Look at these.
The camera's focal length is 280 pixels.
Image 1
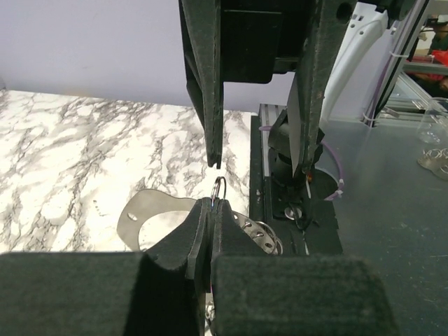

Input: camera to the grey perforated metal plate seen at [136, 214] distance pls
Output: 46.4 centimetres
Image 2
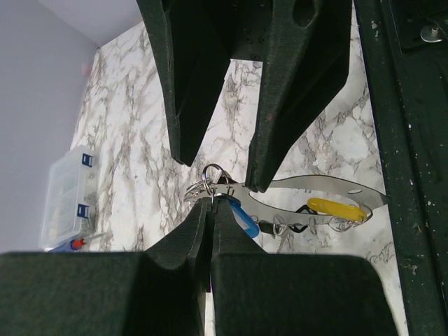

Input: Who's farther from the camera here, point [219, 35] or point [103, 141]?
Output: Point [103, 141]
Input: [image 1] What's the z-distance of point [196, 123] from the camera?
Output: 69.6 centimetres
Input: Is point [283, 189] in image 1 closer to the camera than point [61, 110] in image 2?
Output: Yes
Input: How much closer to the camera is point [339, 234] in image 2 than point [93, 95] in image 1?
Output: 48.3 centimetres
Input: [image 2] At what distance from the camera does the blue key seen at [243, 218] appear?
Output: 16.1 centimetres
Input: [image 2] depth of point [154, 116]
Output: 56.4 centimetres
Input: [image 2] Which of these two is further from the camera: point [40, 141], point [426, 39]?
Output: Point [40, 141]
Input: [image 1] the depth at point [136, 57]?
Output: 71.2 centimetres
